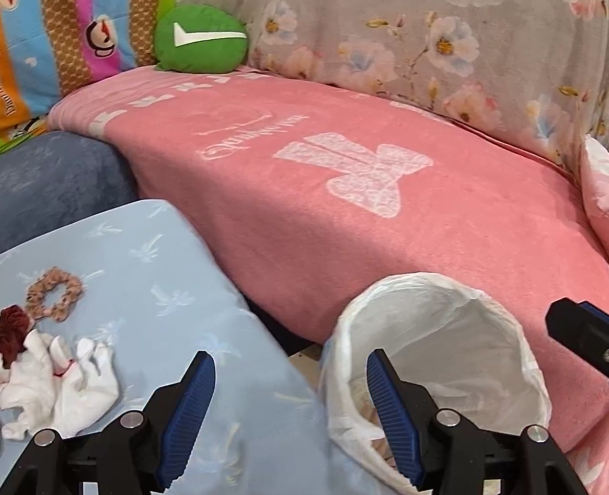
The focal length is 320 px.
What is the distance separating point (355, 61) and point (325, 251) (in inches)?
30.34

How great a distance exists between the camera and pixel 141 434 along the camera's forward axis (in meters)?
0.063

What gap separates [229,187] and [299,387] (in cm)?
31.0

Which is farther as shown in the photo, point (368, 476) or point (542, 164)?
point (542, 164)

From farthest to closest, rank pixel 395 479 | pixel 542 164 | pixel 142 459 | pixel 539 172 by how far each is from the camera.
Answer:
pixel 542 164 → pixel 539 172 → pixel 395 479 → pixel 142 459

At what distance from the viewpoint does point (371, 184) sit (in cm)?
46.2

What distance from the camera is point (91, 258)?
1.115 feet

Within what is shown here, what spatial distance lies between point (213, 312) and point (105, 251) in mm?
178

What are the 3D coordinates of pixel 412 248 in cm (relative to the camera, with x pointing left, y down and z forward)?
(-13.1, -0.1, 37.4)

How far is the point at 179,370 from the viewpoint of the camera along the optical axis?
0.839ft

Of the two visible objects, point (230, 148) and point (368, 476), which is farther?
point (230, 148)

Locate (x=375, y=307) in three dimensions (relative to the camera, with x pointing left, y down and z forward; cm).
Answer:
(-7.8, 6.5, 34.3)

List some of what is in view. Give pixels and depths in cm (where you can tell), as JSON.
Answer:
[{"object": "light blue bench", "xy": [160, 266], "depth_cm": 34.9}, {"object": "green cushion", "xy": [202, 39], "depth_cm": 93.3}, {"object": "trash bin", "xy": [442, 329], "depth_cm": 38.0}, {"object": "crumpled white tissue", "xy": [55, 394], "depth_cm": 19.2}, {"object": "tan scrunchie", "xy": [55, 292], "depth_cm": 28.9}, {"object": "dark red scrunchie", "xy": [3, 337]}]

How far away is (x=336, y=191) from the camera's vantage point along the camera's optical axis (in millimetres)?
429

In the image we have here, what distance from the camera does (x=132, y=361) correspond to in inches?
9.92

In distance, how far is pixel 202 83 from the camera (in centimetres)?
83.5

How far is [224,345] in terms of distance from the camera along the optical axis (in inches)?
11.17

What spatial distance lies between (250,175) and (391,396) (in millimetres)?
407
